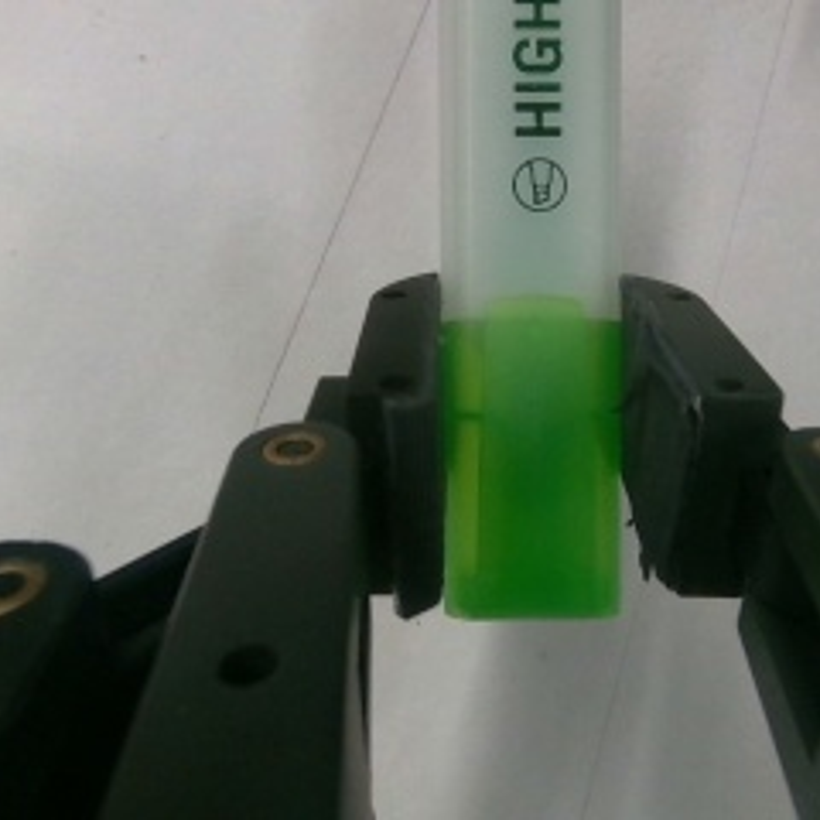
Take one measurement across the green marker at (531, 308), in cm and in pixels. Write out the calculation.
True size: about 2.0 cm
Endpoints: (446, 309), (613, 308)
Apparent size = sqrt((613 - 446)^2 + (309 - 308)^2) = 167 px
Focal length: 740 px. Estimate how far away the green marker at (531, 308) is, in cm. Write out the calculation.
Distance = focal length * true size / apparent size = 740 * 2.0 / 167 = 8.9 cm
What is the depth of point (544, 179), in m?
0.089
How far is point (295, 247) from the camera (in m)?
0.181
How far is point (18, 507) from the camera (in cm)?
16.8
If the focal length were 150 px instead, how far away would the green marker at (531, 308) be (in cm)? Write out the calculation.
Distance = focal length * true size / apparent size = 150 * 2.0 / 167 = 1.8 cm
